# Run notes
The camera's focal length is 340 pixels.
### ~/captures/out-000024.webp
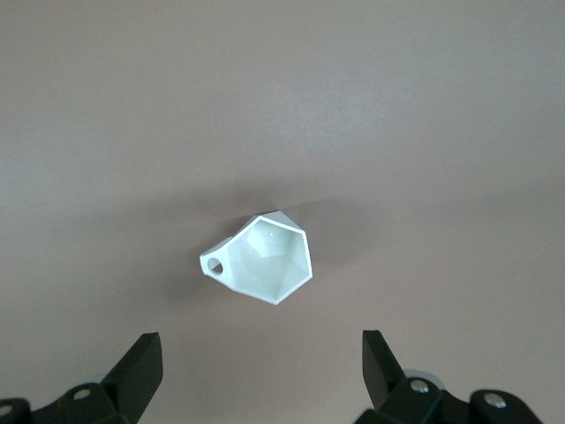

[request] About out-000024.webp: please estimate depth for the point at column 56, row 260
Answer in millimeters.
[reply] 419 millimeters
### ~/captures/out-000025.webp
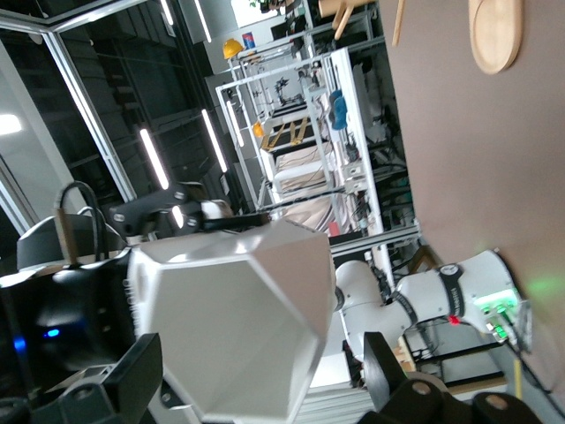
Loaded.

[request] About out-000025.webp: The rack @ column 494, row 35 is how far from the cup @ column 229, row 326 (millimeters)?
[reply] 700 millimeters
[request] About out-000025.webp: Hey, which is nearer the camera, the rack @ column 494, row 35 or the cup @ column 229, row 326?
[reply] the cup
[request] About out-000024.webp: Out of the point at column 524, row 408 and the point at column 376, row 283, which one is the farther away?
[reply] the point at column 376, row 283
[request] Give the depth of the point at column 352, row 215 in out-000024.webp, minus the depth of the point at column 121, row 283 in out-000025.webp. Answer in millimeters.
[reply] 190 millimeters
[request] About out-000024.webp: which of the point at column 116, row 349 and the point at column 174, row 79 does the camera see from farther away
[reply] the point at column 116, row 349
